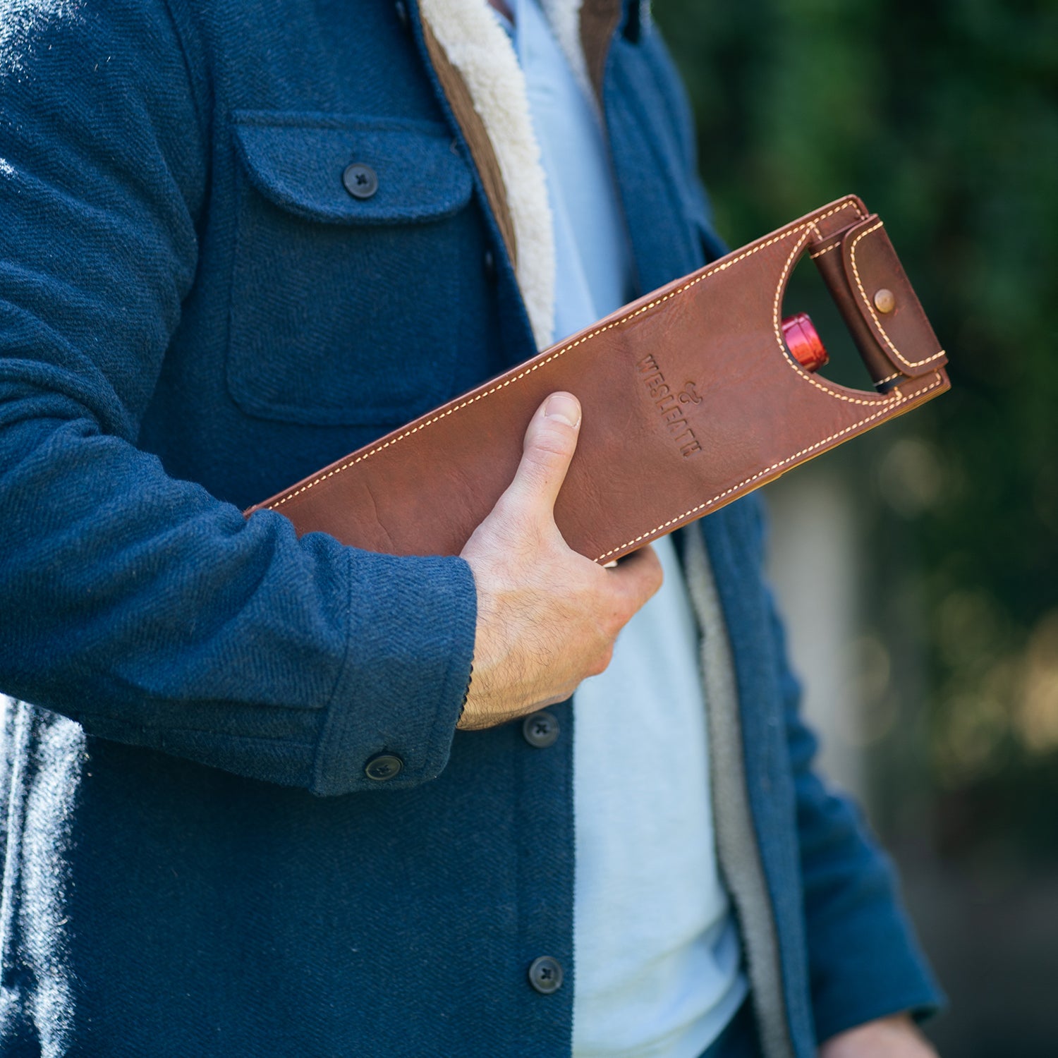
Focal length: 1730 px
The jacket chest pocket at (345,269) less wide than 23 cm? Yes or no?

Yes

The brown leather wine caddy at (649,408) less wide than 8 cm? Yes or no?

No

